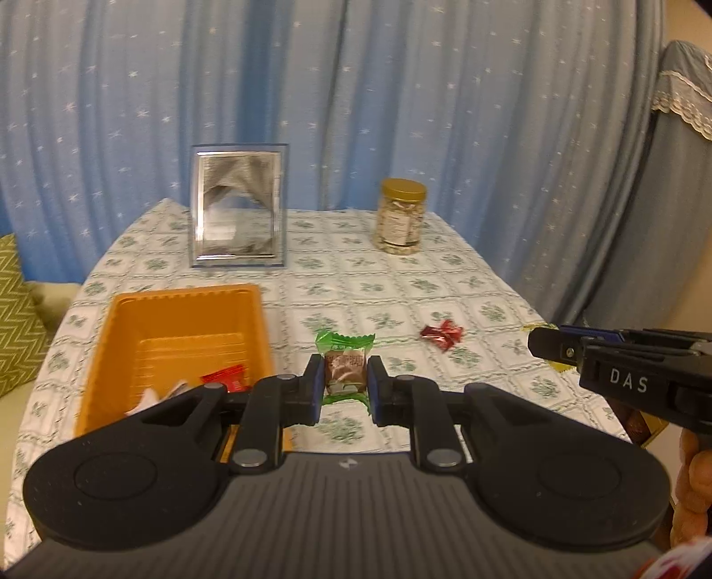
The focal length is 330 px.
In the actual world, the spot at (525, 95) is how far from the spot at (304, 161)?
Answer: 70.8 centimeters
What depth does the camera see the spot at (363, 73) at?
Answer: 71.9 centimeters
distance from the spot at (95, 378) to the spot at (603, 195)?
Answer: 155.9 centimeters
